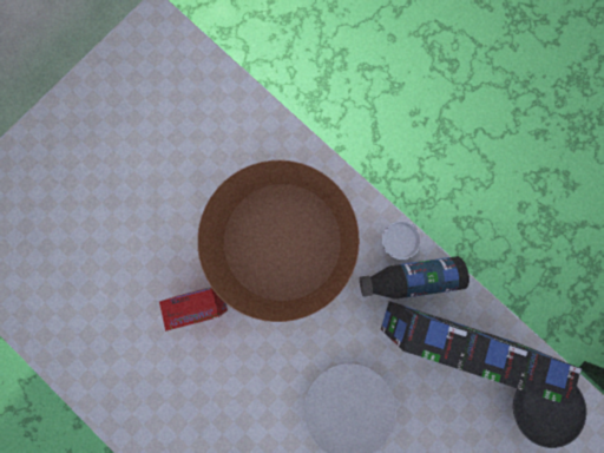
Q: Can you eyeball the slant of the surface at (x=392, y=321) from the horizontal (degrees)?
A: about 90 deg
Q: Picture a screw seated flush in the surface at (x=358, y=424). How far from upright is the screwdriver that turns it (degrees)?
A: about 0 deg
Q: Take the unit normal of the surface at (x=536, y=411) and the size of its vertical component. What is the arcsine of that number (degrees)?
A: about 88 deg
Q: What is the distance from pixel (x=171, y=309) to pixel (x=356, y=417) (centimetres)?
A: about 31.6 cm
